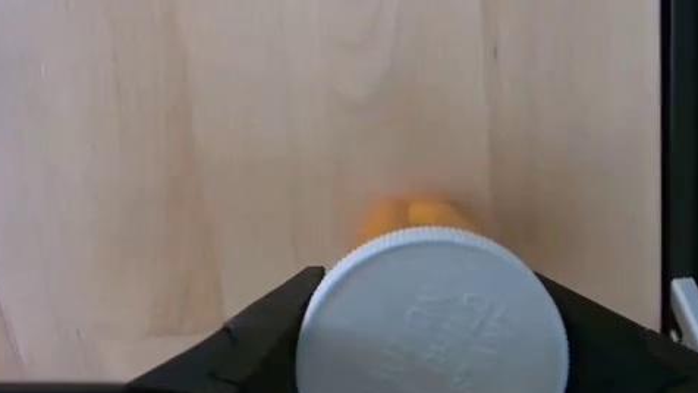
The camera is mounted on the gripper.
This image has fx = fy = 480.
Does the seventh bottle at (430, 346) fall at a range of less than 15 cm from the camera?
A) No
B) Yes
B
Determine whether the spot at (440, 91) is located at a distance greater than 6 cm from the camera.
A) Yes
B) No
A
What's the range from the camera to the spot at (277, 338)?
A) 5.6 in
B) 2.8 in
B
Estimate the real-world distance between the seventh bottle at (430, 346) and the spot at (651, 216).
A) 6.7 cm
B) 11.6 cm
B
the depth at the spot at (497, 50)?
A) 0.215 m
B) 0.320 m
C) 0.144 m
C
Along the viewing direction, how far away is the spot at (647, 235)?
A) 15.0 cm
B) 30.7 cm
A
